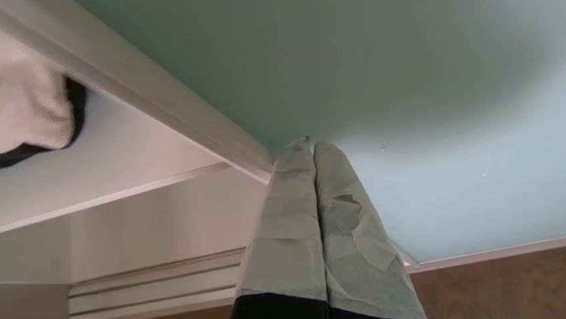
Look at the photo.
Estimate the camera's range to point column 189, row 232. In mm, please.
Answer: 937 millimeters
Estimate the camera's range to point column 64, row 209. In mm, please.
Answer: 467 millimeters
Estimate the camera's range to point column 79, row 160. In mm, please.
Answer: 467 millimeters
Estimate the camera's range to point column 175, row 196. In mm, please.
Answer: 974 millimeters
